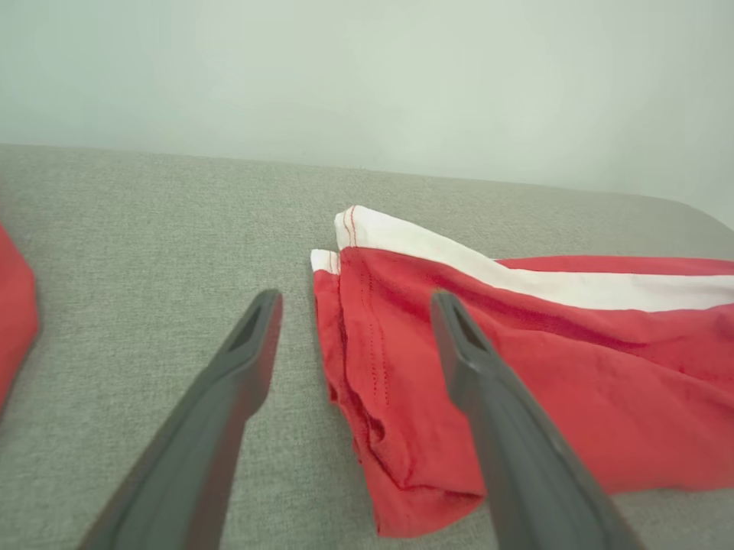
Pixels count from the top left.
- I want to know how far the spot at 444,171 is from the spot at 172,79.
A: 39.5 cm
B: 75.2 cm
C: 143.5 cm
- A: 39.5 cm
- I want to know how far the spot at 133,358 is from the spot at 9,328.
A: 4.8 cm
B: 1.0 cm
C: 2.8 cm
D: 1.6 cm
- A: 4.8 cm
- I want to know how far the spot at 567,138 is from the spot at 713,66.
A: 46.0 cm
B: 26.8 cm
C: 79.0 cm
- B: 26.8 cm
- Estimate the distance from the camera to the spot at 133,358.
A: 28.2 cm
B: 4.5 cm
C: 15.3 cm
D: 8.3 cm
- C: 15.3 cm
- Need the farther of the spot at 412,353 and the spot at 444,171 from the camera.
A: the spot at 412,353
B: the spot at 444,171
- B: the spot at 444,171
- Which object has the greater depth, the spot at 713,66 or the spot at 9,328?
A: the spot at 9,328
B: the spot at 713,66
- B: the spot at 713,66
